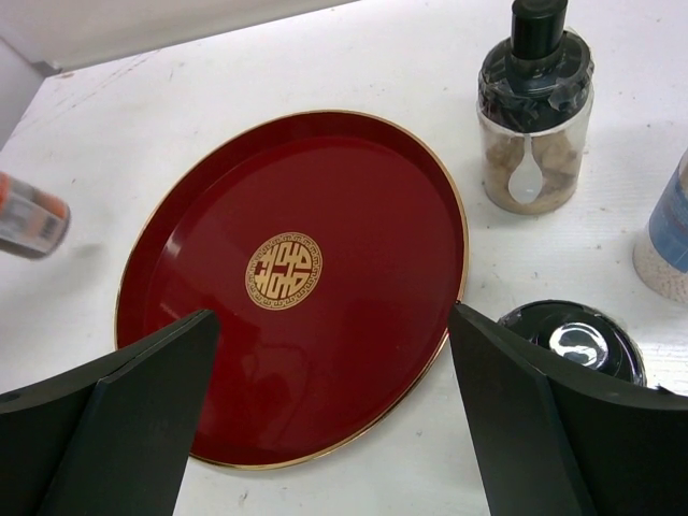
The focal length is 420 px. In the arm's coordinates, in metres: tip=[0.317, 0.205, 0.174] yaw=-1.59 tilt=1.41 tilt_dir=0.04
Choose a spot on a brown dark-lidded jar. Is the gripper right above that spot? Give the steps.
Brown dark-lidded jar: at (531, 145)
Spot straight below the gripper: (413, 394)
Offset right in the picture ≈ 0.094 m
Offset up in the picture ≈ 0.121 m
Picture right, in the arm's axes = (cos(yaw), sin(yaw)) = (cos(-1.59), sin(-1.59)) = (-0.019, -1.000)
Picture up, in the arm's axes = (-sin(yaw), cos(yaw)) = (1.000, -0.019)
Move = offset right × picture right + offset up × picture up = 0.094 × (-0.019, -1.000) + 0.121 × (1.000, -0.019) = (0.119, -0.096) m
Target = tip + move = (0.317, 0.205) + (0.119, -0.096) = (0.436, 0.109) m
Length of the move = √(0.119² + (-0.096)²) = 0.153 m
Lined up (within 0.02 m)? 0.153 ≥ 0.02, so no
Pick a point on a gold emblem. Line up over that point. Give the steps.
Gold emblem: at (283, 267)
Spot straight below the gripper: (413, 394)
Offset right in the picture ≈ -0.101 m
Offset up in the picture ≈ 0.115 m
Picture right, in the arm's axes = (cos(yaw), sin(yaw)) = (cos(-1.59), sin(-1.59)) = (-0.019, -1.000)
Picture up, in the arm's axes = (-sin(yaw), cos(yaw)) = (1.000, -0.019)
Move = offset right × picture right + offset up × picture up = -0.101 × (-0.019, -1.000) + 0.115 × (1.000, -0.019) = (0.117, 0.099) m
Target = tip + move = (0.317, 0.205) + (0.117, 0.099) = (0.434, 0.304) m
Length of the move = √(0.117² + 0.099²) = 0.153 m
Lined up before moving (within 0.02 m)? 0.153 ≥ 0.02, so no
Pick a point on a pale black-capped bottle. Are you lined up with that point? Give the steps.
Pale black-capped bottle: at (534, 119)
Spot straight below the gripper: (413, 394)
Offset right in the picture ≈ 0.095 m
Offset up in the picture ≈ 0.120 m
Picture right, in the arm's axes = (cos(yaw), sin(yaw)) = (cos(-1.59), sin(-1.59)) = (-0.019, -1.000)
Picture up, in the arm's axes = (-sin(yaw), cos(yaw)) = (1.000, -0.019)
Move = offset right × picture right + offset up × picture up = 0.095 × (-0.019, -1.000) + 0.120 × (1.000, -0.019) = (0.118, -0.097) m
Target = tip + move = (0.317, 0.205) + (0.118, -0.097) = (0.435, 0.108) m
Length of the move = √(0.118² + (-0.097)²) = 0.153 m
Lined up (within 0.02 m)? 0.153 ≥ 0.02, so no
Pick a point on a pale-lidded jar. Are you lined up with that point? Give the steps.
Pale-lidded jar: at (668, 231)
Spot straight below the gripper: (413, 394)
Offset right in the picture ≈ 0.146 m
Offset up in the picture ≈ 0.060 m
Picture right, in the arm's axes = (cos(yaw), sin(yaw)) = (cos(-1.59), sin(-1.59)) = (-0.019, -1.000)
Picture up, in the arm's axes = (-sin(yaw), cos(yaw)) = (1.000, -0.019)
Move = offset right × picture right + offset up × picture up = 0.146 × (-0.019, -1.000) + 0.060 × (1.000, -0.019) = (0.057, -0.147) m
Target = tip + move = (0.317, 0.205) + (0.057, -0.147) = (0.374, 0.058) m
Length of the move = √(0.057² + (-0.147)²) = 0.158 m
Lined up (within 0.02 m)? 0.158 ≥ 0.02, so no
